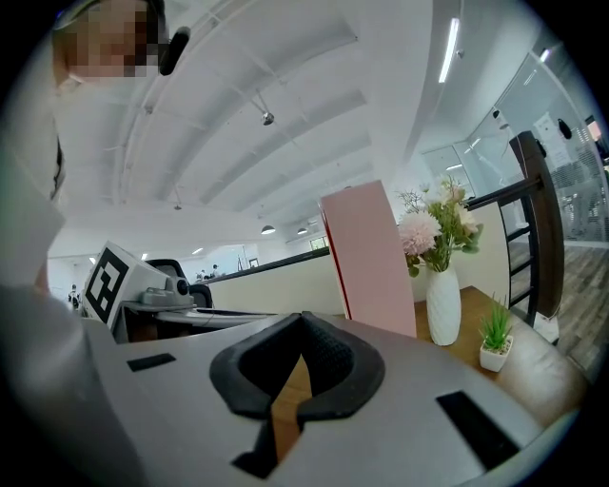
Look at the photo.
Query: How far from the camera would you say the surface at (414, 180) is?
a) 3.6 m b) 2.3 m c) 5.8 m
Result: b)
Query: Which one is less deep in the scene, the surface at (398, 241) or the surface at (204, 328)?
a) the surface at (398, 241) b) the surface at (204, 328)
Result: b)
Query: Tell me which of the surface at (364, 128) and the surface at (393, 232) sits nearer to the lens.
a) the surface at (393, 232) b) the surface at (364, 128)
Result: a)
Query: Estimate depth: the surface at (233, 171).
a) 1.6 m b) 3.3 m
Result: b)
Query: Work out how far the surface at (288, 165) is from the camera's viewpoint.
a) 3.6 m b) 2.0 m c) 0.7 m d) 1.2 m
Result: a)
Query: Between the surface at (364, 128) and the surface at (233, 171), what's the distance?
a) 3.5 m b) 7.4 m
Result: a)
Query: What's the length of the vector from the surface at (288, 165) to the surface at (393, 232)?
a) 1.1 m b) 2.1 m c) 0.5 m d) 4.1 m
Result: d)
